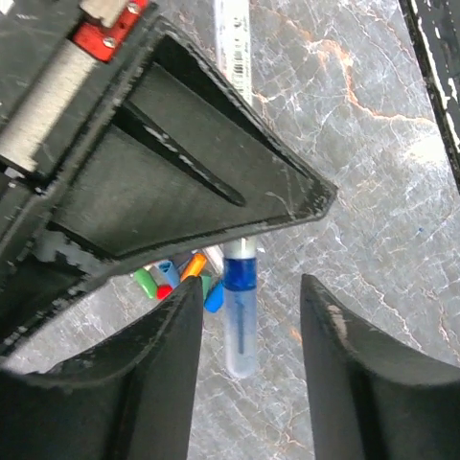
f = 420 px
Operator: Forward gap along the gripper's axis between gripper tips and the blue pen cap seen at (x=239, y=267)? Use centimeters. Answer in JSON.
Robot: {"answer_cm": 0.6}
